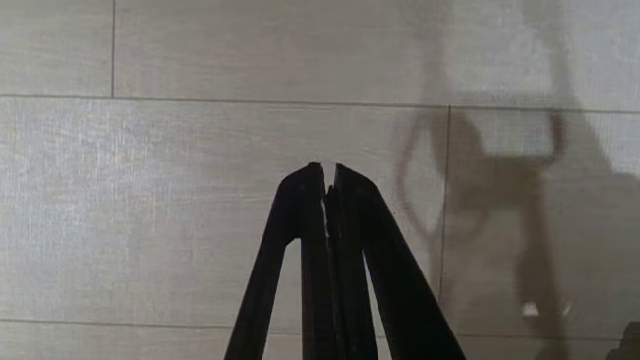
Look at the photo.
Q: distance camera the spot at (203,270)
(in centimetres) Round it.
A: Its depth is about 55 centimetres.
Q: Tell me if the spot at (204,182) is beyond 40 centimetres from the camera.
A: yes
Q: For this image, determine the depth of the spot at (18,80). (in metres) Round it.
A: The camera is 0.53 metres from the spot at (18,80).
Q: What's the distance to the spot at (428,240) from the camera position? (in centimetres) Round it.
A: Roughly 56 centimetres from the viewpoint.
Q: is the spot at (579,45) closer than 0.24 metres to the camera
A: no
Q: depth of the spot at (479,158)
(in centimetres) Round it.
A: I'd estimate 56 centimetres.
